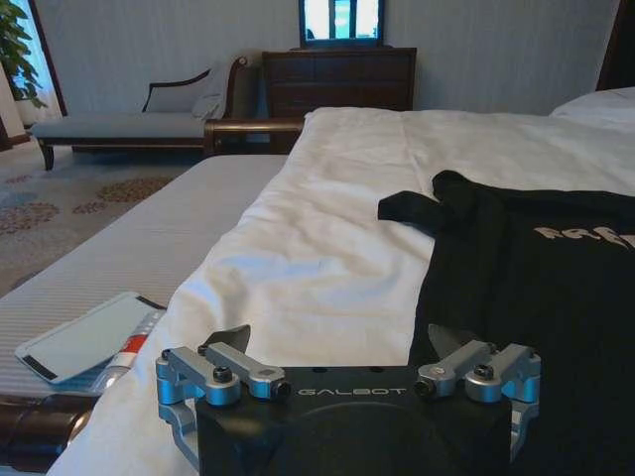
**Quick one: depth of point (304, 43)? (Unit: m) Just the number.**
3.301

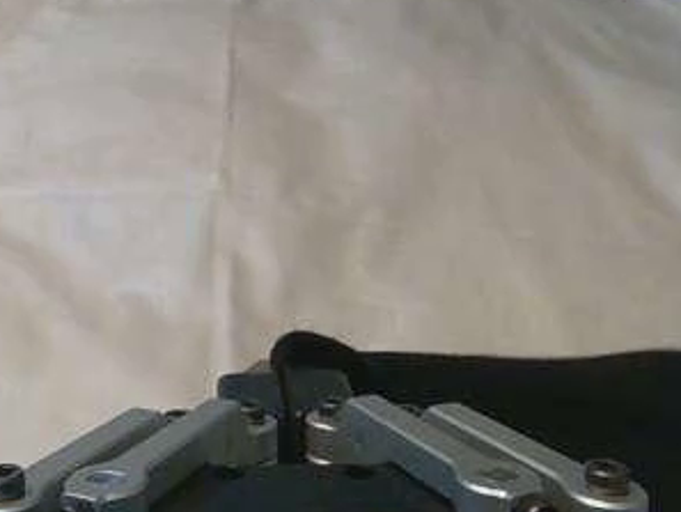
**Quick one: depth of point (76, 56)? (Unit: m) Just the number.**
0.816

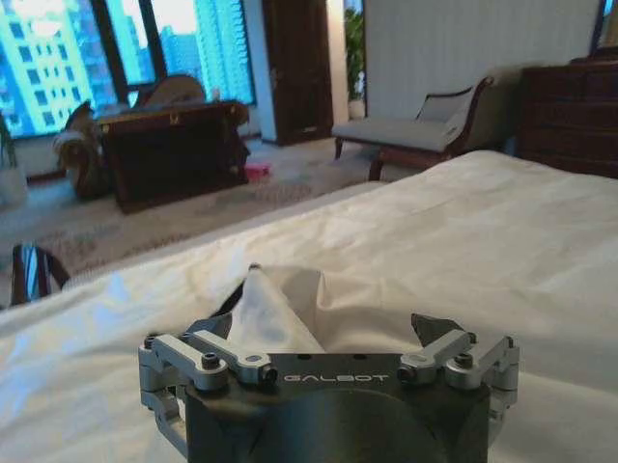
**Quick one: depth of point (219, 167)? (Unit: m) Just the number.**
3.773

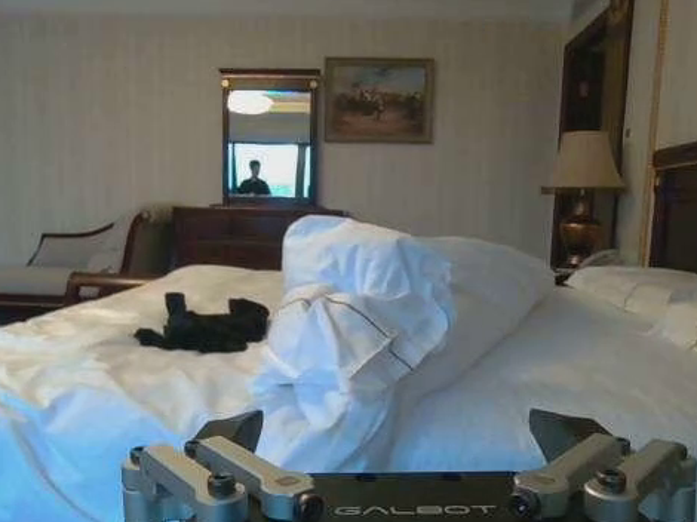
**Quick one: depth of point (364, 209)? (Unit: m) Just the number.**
4.436

